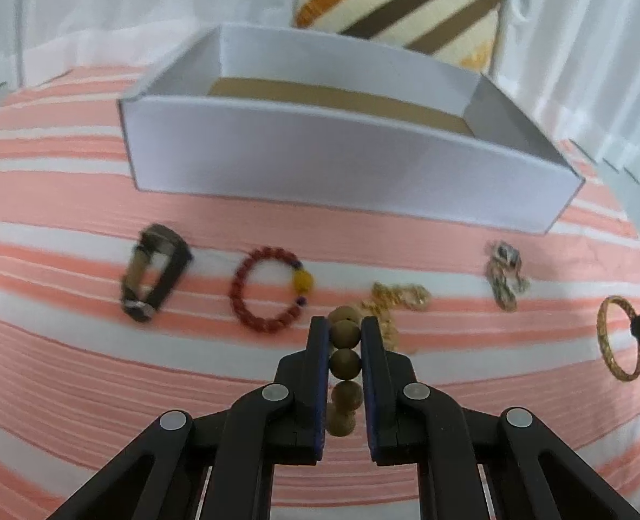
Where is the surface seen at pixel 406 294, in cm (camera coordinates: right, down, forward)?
(7.0, 2.9, 26.7)

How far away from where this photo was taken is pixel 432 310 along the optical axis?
26.4 cm

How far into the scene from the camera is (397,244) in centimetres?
30.4

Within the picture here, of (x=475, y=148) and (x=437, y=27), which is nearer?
(x=475, y=148)

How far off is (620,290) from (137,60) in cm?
89.8

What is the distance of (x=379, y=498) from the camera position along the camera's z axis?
16.4 centimetres

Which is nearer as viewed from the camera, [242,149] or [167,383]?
[167,383]

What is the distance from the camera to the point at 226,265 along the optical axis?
0.850 ft

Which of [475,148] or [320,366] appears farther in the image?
[475,148]

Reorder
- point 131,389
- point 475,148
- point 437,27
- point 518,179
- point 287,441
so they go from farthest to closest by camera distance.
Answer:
point 437,27, point 518,179, point 475,148, point 131,389, point 287,441

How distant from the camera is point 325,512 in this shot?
0.156 m

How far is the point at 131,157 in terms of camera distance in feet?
0.868

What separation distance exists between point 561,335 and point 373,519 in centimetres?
24.9

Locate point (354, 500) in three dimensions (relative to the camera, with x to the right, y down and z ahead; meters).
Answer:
(0.018, 0.145, 0.162)

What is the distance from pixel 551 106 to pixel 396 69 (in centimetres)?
40.7

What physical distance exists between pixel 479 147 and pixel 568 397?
245 mm

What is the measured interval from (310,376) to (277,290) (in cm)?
17.3

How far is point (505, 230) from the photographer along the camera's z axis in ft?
1.149

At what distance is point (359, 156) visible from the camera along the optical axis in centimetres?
27.5

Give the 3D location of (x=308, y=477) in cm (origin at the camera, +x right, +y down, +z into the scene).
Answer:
(-0.9, 13.0, 16.9)

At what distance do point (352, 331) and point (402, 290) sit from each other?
0.542 ft

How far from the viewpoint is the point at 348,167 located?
285 millimetres

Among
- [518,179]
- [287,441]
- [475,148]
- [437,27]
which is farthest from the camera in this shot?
[437,27]
